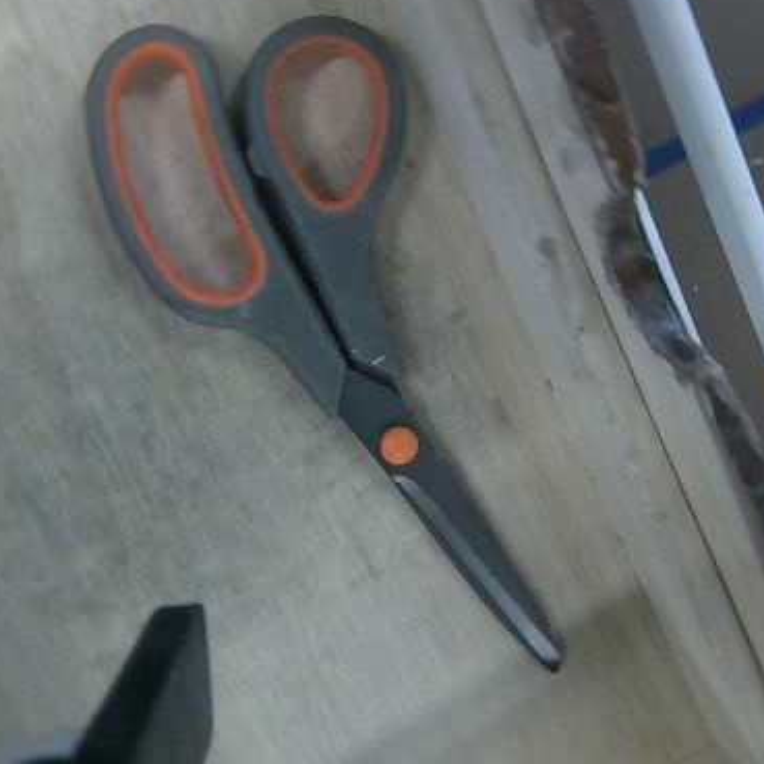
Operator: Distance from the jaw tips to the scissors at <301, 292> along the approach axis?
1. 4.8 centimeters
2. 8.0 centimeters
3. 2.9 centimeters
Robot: 2.
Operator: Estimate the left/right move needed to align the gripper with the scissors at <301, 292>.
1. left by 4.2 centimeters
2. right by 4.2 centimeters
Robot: 1.
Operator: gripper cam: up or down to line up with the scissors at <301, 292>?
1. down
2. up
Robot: 2.
